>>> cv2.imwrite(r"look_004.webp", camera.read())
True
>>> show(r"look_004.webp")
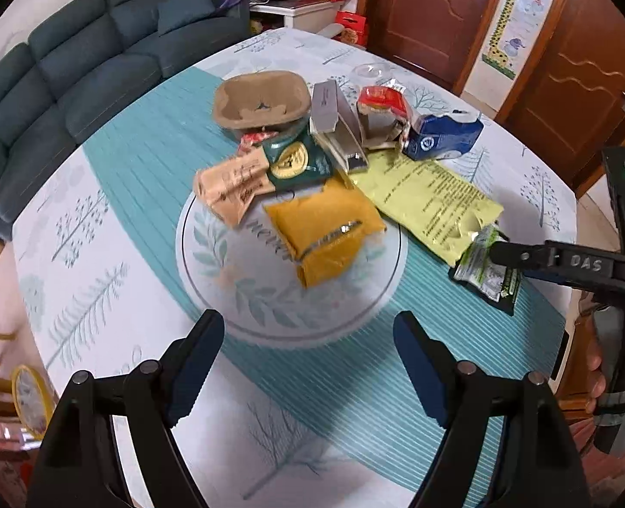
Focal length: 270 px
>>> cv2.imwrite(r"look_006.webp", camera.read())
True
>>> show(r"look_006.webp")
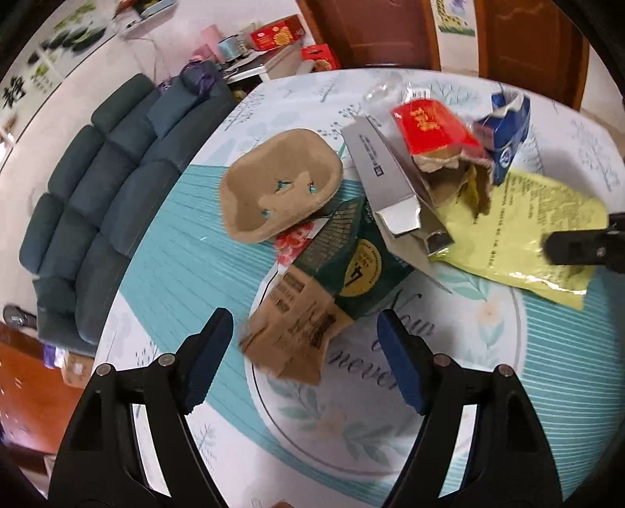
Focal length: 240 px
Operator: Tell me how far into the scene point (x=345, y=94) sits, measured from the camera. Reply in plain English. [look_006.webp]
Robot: The camera's distance to point (x=345, y=94) comes out to 12 inches.
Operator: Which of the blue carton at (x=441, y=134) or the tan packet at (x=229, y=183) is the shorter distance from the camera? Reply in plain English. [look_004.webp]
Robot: Between the blue carton at (x=441, y=134) and the tan packet at (x=229, y=183), the one closer to the camera is the tan packet.
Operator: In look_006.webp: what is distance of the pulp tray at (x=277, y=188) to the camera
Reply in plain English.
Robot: The camera's distance to the pulp tray at (x=277, y=188) comes out to 9 inches.
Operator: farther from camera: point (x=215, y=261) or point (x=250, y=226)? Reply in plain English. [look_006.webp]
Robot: Comparing how far point (x=215, y=261) and point (x=250, y=226) are from the camera, the farther is point (x=215, y=261).
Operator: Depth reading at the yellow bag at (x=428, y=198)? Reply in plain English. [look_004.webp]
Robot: The distance between the lens and the yellow bag at (x=428, y=198) is 8 inches.
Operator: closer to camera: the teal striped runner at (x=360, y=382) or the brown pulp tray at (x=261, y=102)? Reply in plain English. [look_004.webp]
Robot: Of the teal striped runner at (x=360, y=382) and the brown pulp tray at (x=261, y=102), the shallower in depth is the teal striped runner.
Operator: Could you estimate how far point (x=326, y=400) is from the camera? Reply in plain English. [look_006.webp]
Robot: The image puts point (x=326, y=400) at a depth of 6 inches.
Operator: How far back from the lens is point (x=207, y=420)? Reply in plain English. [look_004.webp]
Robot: Point (x=207, y=420) is at a depth of 7 inches.
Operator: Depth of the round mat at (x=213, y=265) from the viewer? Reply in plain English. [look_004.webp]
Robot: The round mat at (x=213, y=265) lies at roughly 9 inches from the camera.
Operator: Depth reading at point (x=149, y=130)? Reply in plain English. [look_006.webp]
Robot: Point (x=149, y=130) lies at roughly 56 inches from the camera.
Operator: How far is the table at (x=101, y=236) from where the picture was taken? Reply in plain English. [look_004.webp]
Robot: The table at (x=101, y=236) is at a depth of 9 inches.
